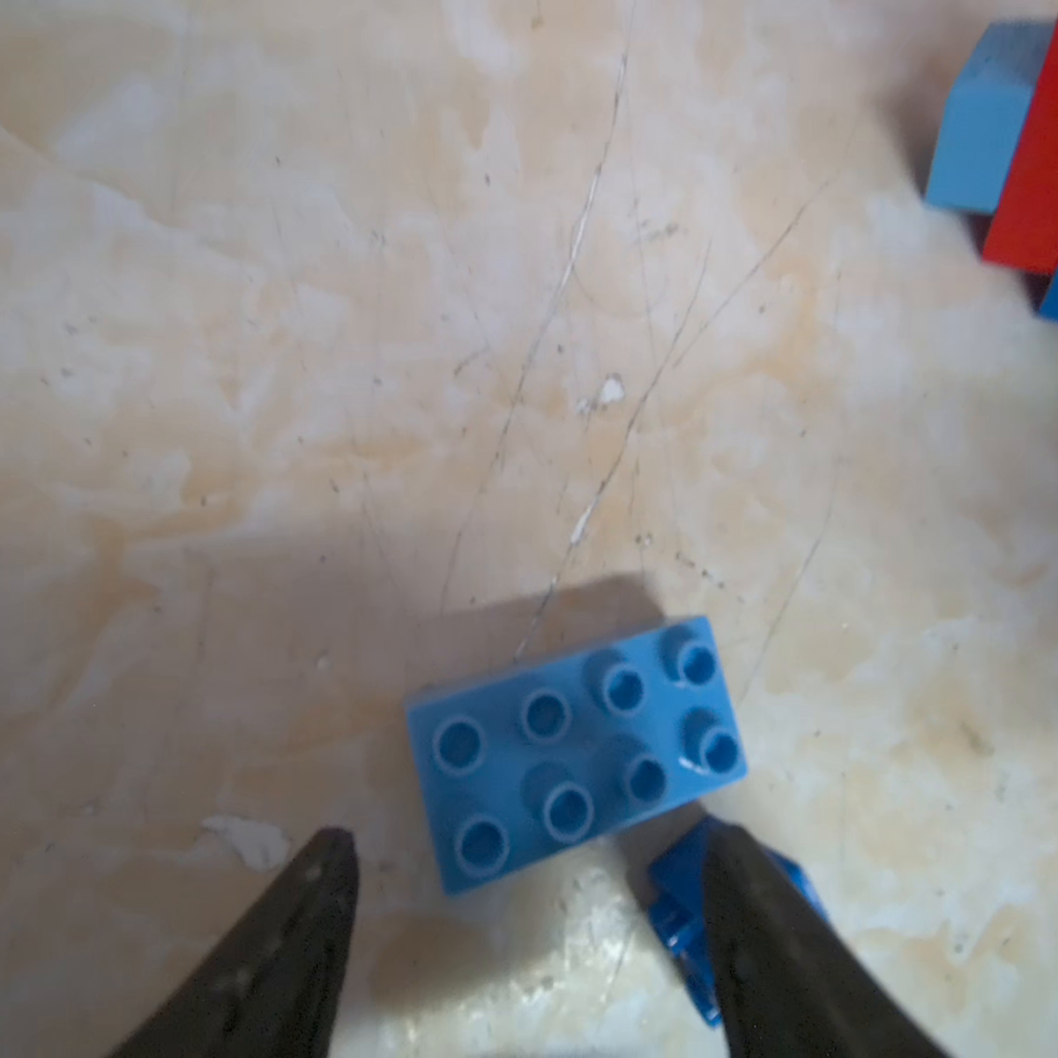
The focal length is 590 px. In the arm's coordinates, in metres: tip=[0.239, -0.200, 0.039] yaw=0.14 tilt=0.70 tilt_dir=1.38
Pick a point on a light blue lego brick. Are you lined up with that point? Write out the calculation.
Light blue lego brick: pixel (555, 751)
Spot straight below the gripper: (508, 835)
Error right in the image: about 0.008 m
Error up in the image: about 0.013 m
Image right, in the arm's axes = (cos(yaw), sin(yaw)) = (cos(0.14), sin(0.14)) = (0.990, 0.140)
Image up, in the arm's axes = (-sin(yaw), cos(yaw)) = (-0.140, 0.990)
Move = error right * image right + error up * image up = 0.008 * (0.990, 0.140) + 0.013 * (-0.140, 0.990) = (0.006, 0.014) m
New position = tip + move = (0.239, -0.200) + (0.006, 0.014) = (0.245, -0.186) m
Length of the move = sqrt(0.006^2 + 0.014^2) = 0.015 m
Lined up (within 0.02 m)? 0.015 < 0.02, so yes
